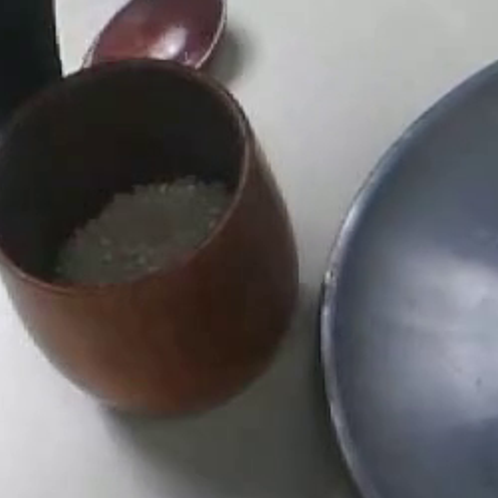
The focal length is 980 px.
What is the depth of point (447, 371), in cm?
26.1
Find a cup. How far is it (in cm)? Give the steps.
Position in the image: (176, 339)
Edge pixels: (69, 79), (217, 401)
Size in the image = sqrt((217 - 69)^2 + (401 - 79)^2) = 354 px
Real size: about 8.7 cm
Distance = focal length * real size / size in the image = 980 * 8.7 / 354 = 24.1 cm
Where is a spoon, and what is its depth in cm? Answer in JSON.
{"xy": [176, 20], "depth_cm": 33.5}
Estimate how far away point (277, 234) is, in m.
0.228
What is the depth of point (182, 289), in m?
0.208
